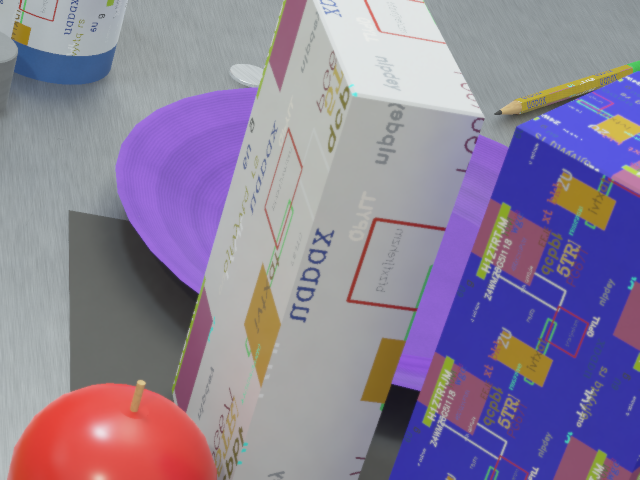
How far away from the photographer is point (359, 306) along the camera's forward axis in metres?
0.60

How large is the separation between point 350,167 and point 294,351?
0.07 m

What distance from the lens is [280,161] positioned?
0.62 meters

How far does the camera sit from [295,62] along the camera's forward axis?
620 millimetres

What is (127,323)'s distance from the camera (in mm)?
750

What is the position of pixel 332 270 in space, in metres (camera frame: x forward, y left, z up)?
(0.589, -0.004, -0.009)

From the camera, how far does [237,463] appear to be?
2.037ft

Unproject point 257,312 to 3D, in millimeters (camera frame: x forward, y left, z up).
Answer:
(623, 20, -23)

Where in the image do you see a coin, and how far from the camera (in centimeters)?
(246, 74), 96.7 centimeters

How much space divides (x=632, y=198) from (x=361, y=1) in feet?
0.43

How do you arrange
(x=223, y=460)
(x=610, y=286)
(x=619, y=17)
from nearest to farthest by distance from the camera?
(x=610, y=286) → (x=223, y=460) → (x=619, y=17)

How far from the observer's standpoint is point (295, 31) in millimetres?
625

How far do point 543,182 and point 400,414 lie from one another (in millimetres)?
223

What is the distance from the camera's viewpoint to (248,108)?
896 millimetres

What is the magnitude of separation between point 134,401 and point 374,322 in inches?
3.00

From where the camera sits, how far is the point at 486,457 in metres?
0.58

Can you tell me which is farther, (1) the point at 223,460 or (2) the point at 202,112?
(2) the point at 202,112

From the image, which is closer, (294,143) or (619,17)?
(294,143)
